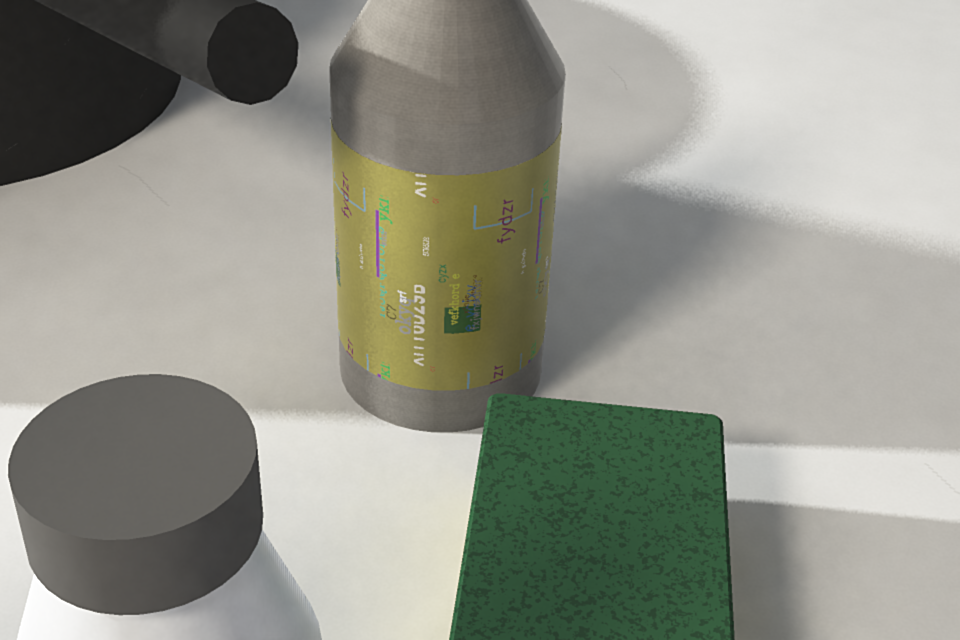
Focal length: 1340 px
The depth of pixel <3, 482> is 0.342 metres.
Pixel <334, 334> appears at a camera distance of 0.396 metres.
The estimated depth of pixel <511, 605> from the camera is 0.272 metres.
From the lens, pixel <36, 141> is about 0.453 metres away.
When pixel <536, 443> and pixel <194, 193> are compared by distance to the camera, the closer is pixel <536, 443>.
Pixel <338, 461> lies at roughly 0.353 metres from the camera.
